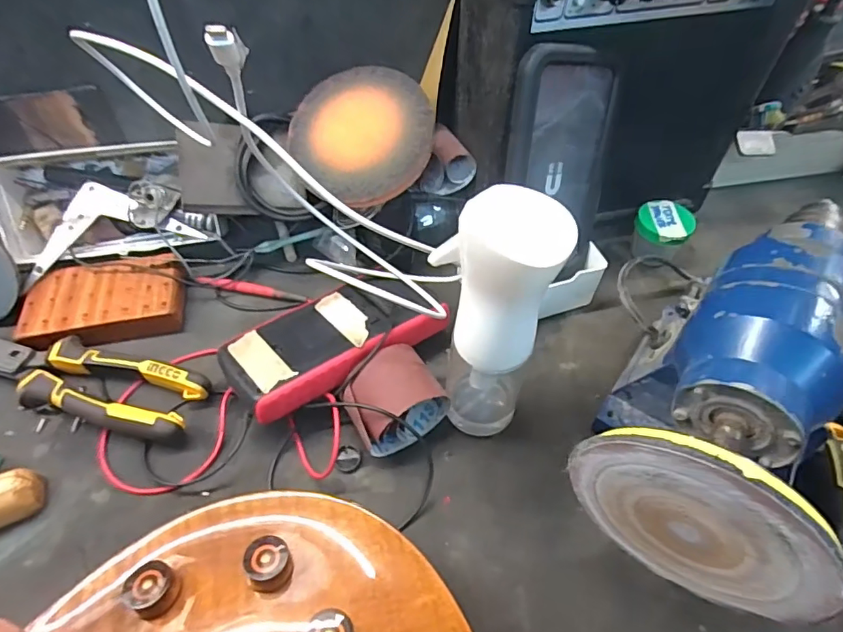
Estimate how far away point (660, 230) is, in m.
0.47
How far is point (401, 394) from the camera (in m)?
0.35
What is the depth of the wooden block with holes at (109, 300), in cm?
44.1
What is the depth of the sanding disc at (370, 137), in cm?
42.5
